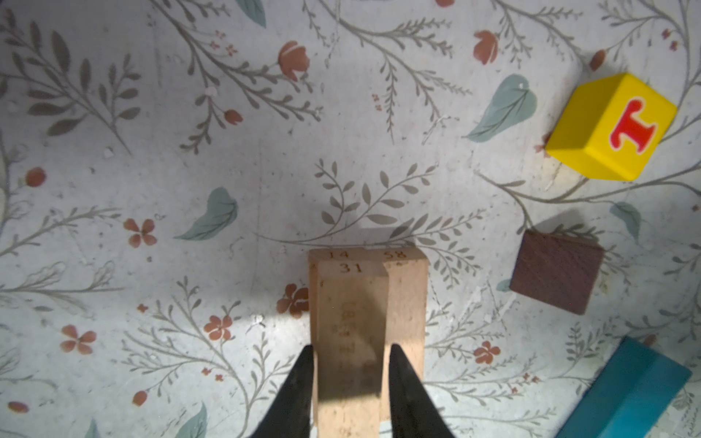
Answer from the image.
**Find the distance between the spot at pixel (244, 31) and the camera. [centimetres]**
8.9 centimetres.

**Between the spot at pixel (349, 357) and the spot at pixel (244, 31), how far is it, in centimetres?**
The distance is about 11.7 centimetres.

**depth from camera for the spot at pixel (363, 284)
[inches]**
3.3 inches or so.

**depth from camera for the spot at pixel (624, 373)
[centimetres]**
About 13.6 centimetres from the camera.

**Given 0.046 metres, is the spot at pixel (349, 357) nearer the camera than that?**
no

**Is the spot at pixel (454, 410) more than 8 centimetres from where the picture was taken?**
yes

